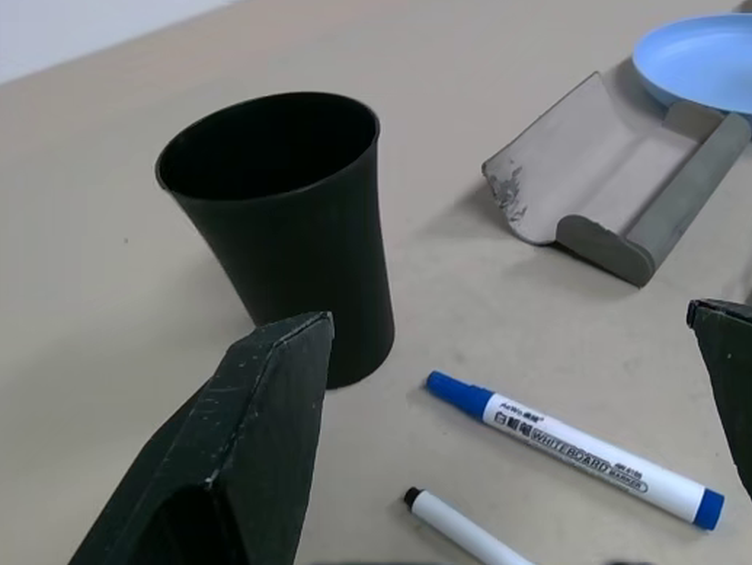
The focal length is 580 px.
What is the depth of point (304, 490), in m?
0.084
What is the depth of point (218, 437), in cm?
6.3
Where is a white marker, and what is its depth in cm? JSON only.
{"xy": [429, 507], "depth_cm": 20.8}
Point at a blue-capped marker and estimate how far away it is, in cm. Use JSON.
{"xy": [675, 492], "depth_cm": 20.2}
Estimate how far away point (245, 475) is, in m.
0.064
